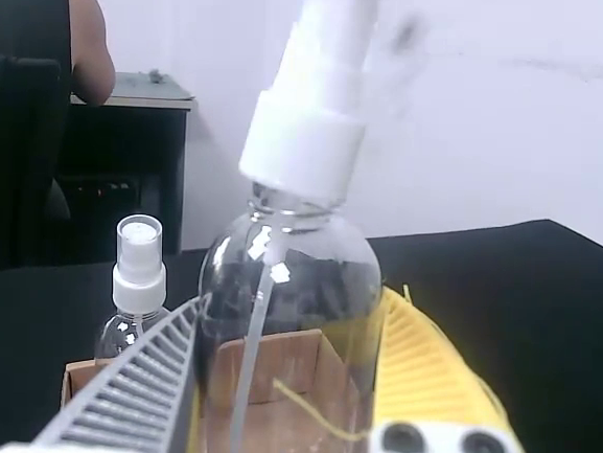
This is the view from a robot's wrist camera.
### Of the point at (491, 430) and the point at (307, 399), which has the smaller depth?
the point at (491, 430)

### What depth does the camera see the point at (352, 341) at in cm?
10.2 cm

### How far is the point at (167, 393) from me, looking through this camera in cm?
9.1 cm

